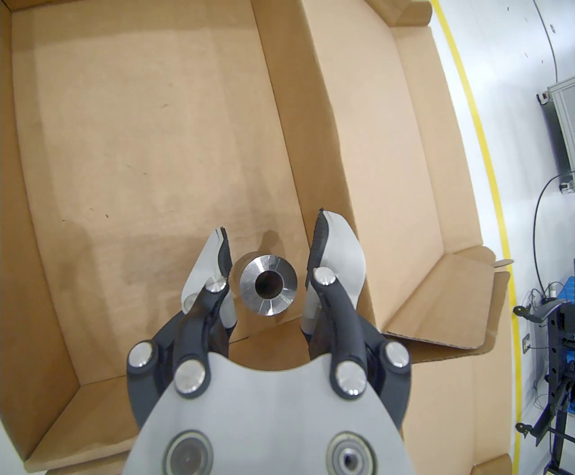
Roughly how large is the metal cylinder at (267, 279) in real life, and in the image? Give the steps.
Physical span ≈ 3.9 cm
Endpoints: (267, 254), (267, 315)
Span in pixels = 315 - 254 = 61 px
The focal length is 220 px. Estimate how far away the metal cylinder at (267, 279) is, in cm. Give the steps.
Distance = focal length × physical span / span in pixels = 220 × 3.9 / 61 = 14.1 cm
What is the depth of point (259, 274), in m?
0.135
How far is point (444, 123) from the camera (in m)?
0.274
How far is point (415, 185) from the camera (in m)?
0.221
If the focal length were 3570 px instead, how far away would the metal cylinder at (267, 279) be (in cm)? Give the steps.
Distance = focal length × physical span / span in pixels = 3570 × 3.9 / 61 = 228.2 cm
